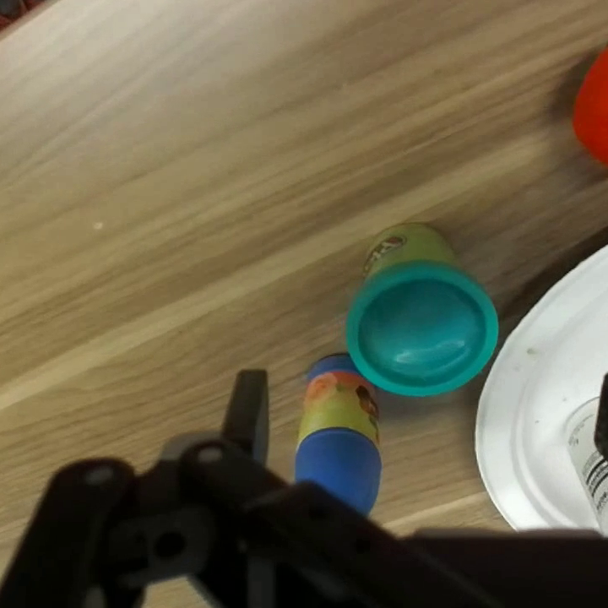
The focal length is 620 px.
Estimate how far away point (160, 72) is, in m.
0.224
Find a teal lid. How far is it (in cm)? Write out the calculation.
Location: (422, 328)
Endpoints: (346, 328), (497, 328)
Size in pixels = 497 − 346 = 151 px
True size ≈ 5.0 cm
Distance = focal length × true size ÷ size in pixels = 620 × 5.0 ÷ 151 = 20.5 cm
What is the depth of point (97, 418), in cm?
30.5
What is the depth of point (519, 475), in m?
0.291
